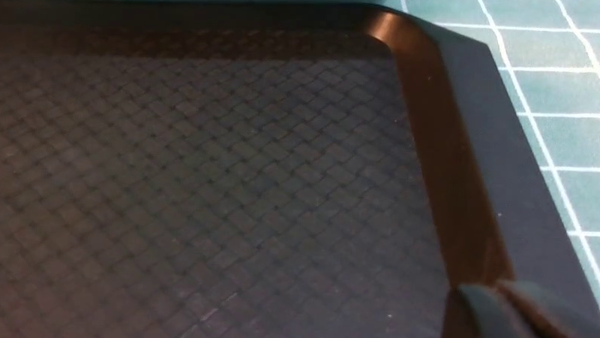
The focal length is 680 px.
farther item, the spot at pixel column 115, row 318 vs the spot at pixel column 153, row 143: The spot at pixel column 153, row 143
the spot at pixel column 318, row 212 z-depth: 29.9 centimeters
depth to the spot at pixel column 276, row 149: 32.7 centimeters
depth to the spot at pixel column 430, row 28: 36.7 centimeters
distance camera to the spot at pixel column 79, row 116: 33.6 centimeters
the spot at pixel column 276, row 149 distance from the spot at pixel column 430, row 28: 11.1 centimeters
the spot at pixel column 229, row 188 depth estimate: 30.6 centimeters
